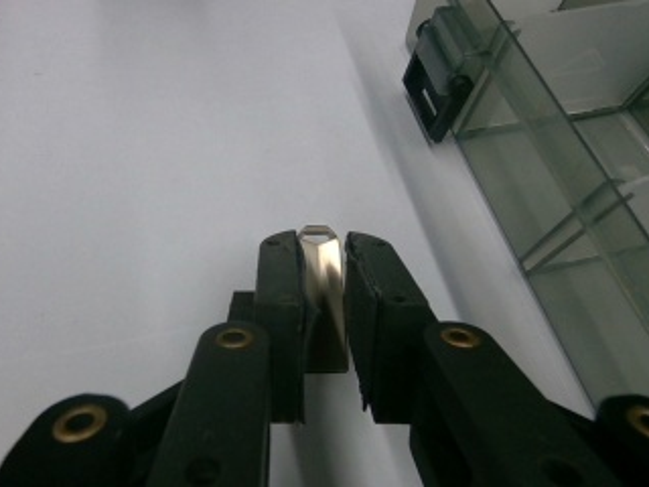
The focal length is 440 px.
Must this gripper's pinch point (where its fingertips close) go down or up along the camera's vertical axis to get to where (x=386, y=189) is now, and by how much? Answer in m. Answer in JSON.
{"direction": "up", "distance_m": 0.025}

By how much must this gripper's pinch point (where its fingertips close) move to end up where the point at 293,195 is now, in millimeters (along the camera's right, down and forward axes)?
(-8, -23, 20)

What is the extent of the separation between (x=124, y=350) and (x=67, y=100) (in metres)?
0.090

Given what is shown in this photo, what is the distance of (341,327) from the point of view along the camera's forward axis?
9.4 centimetres

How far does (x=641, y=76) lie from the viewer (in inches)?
5.76

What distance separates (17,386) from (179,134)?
8.5 cm

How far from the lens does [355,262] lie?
0.089 metres

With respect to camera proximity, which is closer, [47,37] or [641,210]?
[641,210]

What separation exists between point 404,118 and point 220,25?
8.0cm

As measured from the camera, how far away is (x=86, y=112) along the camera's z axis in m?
0.139

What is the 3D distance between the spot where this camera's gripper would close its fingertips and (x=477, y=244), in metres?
0.050

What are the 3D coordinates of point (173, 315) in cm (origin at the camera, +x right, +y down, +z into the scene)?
(-4.0, 1.9, 11.2)

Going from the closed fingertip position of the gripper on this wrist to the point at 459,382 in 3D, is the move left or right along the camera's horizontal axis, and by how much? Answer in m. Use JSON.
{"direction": "right", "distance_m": 0.019}

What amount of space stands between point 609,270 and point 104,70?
0.161 meters

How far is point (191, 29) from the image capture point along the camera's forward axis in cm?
16.2

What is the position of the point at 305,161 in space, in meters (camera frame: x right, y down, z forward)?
(-0.006, -0.026, 0.139)

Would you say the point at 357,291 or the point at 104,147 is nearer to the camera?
the point at 357,291

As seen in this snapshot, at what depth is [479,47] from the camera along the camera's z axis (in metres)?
0.118

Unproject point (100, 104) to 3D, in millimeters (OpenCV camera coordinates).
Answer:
(-76, -47, 142)

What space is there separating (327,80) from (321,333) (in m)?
0.100

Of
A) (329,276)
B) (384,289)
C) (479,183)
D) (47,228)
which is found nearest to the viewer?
(384,289)

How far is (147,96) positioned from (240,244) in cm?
6.6

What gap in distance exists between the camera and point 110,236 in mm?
120

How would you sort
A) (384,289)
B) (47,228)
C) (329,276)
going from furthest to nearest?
(47,228)
(329,276)
(384,289)

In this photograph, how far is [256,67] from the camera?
0.512 ft

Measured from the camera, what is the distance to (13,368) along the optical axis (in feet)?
0.333

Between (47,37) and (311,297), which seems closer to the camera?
(311,297)
